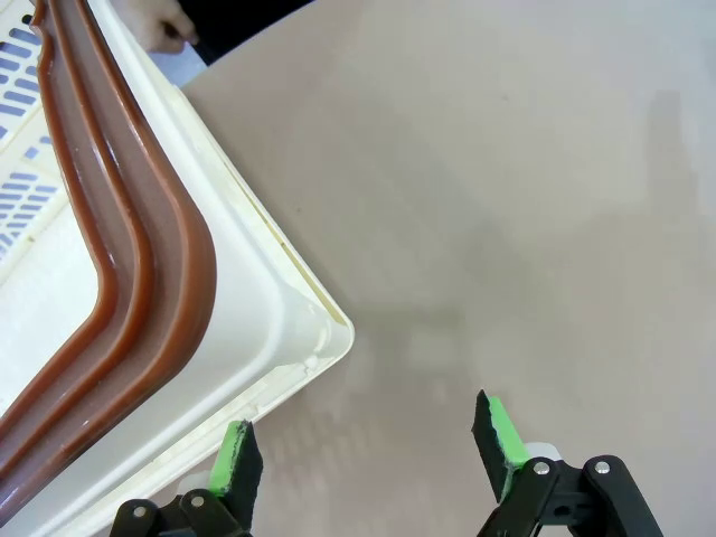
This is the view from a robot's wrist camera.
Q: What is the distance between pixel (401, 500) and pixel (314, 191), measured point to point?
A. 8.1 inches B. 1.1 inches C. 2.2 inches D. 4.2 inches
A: A
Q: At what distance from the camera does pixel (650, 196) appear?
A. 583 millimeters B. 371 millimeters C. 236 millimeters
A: C
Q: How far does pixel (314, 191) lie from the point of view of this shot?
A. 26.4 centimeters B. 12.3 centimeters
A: A
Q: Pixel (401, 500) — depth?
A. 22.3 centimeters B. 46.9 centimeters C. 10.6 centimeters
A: A
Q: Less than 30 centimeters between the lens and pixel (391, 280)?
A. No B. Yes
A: B
